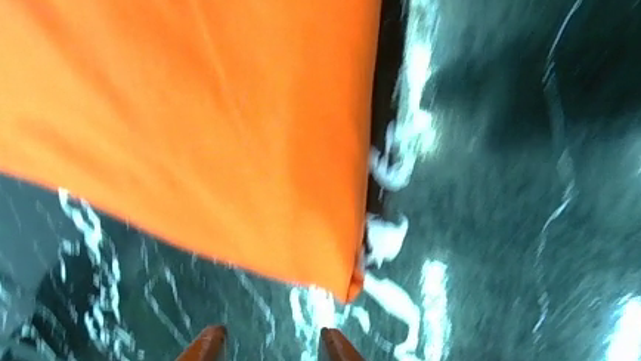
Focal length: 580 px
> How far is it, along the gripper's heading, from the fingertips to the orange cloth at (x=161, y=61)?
About 76 millimeters along the axis.
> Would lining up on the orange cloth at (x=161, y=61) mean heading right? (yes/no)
no
